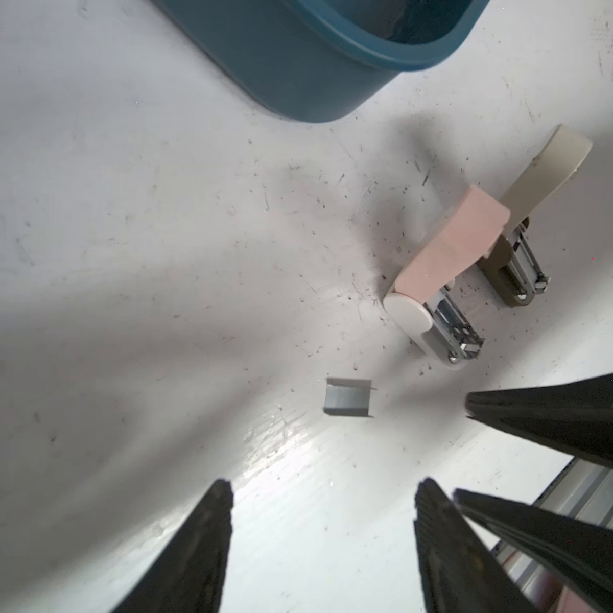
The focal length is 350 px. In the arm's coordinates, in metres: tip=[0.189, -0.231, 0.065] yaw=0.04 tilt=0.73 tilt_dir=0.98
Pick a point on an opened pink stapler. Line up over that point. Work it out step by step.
Opened pink stapler: pixel (445, 254)
Spot straight below the gripper: (255, 443)
Offset right in the picture ~ 0.050 m
Offset up in the picture ~ 0.068 m
Picture right, in the arm's axes = (cos(yaw), sin(yaw)) = (cos(0.04), sin(0.04)) = (0.999, 0.040)
Picture up, in the arm's axes = (-sin(yaw), cos(yaw)) = (-0.040, 0.999)
Move = offset right * picture right + offset up * picture up = 0.050 * (0.999, 0.040) + 0.068 * (-0.040, 0.999) = (0.047, 0.070) m
Target = tip + move = (0.189, -0.231) + (0.047, 0.070) = (0.236, -0.161) m
Length of the move = sqrt(0.047**2 + 0.070**2) = 0.084 m
Lined up to begin with (within 0.02 m)? 0.084 >= 0.02, so no
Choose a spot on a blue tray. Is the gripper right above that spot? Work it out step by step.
Blue tray: pixel (285, 69)
Spot straight below the gripper: (255, 443)
Offset right in the picture ~ -0.005 m, after correcting for the viewing angle (in raw pixels, the point is right of the landing spot)
Offset up in the picture ~ 0.127 m
Picture right, in the arm's axes = (cos(yaw), sin(yaw)) = (cos(0.04), sin(0.04)) = (0.999, 0.040)
Picture up, in the arm's axes = (-sin(yaw), cos(yaw)) = (-0.040, 0.999)
Move = offset right * picture right + offset up * picture up = -0.005 * (0.999, 0.040) + 0.127 * (-0.040, 0.999) = (-0.010, 0.127) m
Target = tip + move = (0.189, -0.231) + (-0.010, 0.127) = (0.179, -0.104) m
Length of the move = sqrt((-0.010)**2 + 0.127**2) = 0.127 m
Lined up (within 0.02 m)? 0.127 >= 0.02, so no
